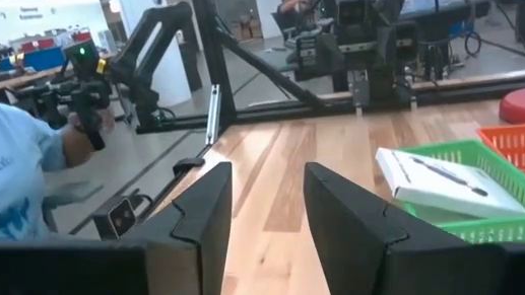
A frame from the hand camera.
My fingers vs the orange basket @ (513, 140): how far apart, left to right in inches?
That's 13.0 inches to the right.
How far ahead of the fingertips, along the gripper's axis, is the orange basket in inches?
The orange basket: 10.8 inches.
